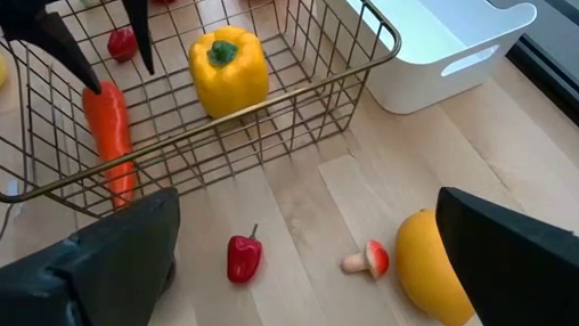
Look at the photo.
distance from camera to point <415, 84>? Answer in a sentence.
Seen from the camera, point <415, 84> lies at a depth of 0.328 meters.
distance from camera to point <264, 226>? Answer in a sentence.
Seen from the camera, point <264, 226> lies at a depth of 0.324 meters.
distance from camera to point <341, 70>? Answer in a sentence.
Seen from the camera, point <341, 70> lies at a depth of 0.405 meters.
